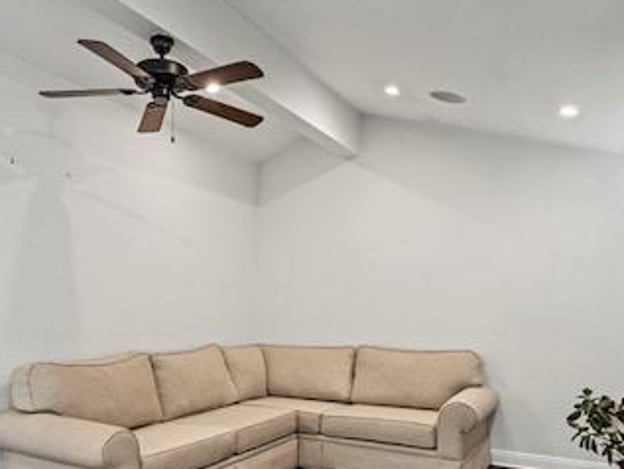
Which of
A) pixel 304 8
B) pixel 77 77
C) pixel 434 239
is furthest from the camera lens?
pixel 434 239

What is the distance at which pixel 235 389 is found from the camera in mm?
4906

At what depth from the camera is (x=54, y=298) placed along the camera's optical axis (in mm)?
3794

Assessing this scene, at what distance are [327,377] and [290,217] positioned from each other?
1681 millimetres

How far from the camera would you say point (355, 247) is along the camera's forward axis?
5595mm

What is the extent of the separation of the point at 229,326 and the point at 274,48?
8.66 ft

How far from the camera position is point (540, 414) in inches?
187

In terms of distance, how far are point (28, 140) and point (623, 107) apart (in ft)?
11.9

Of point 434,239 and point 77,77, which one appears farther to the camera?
point 434,239

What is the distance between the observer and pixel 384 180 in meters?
5.52

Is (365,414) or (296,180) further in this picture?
(296,180)

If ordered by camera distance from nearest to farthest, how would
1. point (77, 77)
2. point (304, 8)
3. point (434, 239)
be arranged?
point (304, 8) → point (77, 77) → point (434, 239)

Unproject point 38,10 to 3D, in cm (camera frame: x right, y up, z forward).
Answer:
(-152, 122, 331)

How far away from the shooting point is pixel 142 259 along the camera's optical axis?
4620 mm

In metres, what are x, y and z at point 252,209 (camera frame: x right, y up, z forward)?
(-0.62, 0.23, 6.10)

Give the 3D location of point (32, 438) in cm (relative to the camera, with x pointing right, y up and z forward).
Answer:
(-154, -112, 304)

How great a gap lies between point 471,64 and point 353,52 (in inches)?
28.2

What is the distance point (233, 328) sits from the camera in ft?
18.5

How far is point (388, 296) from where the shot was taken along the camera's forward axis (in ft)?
17.7

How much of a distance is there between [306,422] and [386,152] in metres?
2.50

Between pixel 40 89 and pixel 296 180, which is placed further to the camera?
pixel 296 180

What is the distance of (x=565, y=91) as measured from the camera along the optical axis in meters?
3.77

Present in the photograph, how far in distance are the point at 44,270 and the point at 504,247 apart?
357 cm
